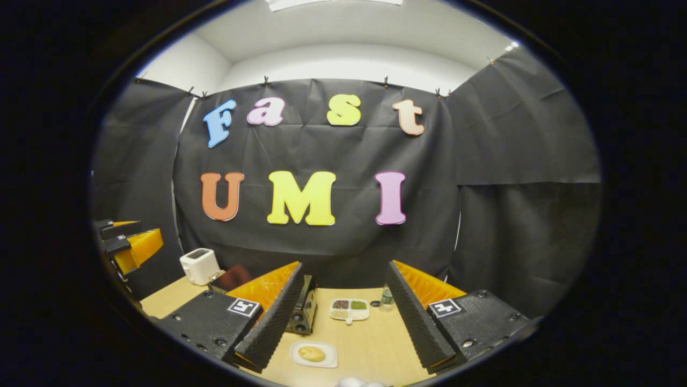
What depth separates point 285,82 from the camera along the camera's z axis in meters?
0.85

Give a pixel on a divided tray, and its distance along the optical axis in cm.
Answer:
[350, 310], 56.1 cm

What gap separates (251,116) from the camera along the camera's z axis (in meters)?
0.80

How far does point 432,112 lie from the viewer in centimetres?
90.9

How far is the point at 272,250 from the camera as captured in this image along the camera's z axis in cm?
79.8

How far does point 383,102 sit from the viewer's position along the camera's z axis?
3.025 ft

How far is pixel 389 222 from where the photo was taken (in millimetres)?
855

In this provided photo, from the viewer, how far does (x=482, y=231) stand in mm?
639

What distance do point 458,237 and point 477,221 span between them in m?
0.18

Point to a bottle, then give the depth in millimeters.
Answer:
(386, 300), 544 millimeters

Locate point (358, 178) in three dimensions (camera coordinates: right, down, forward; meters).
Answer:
(0.073, -0.109, 0.874)

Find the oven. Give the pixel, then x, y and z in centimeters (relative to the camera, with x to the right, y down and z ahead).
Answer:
[303, 311], at (-11.6, 37.3, 37.7)

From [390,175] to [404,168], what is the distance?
9.2cm

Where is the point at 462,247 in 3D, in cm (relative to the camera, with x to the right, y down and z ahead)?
(67.5, 32.7, 76.4)

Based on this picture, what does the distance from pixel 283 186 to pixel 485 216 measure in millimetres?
1051

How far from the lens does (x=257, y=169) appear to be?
0.80 metres

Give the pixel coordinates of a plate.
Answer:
(313,355)

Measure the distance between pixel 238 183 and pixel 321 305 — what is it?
0.79 meters
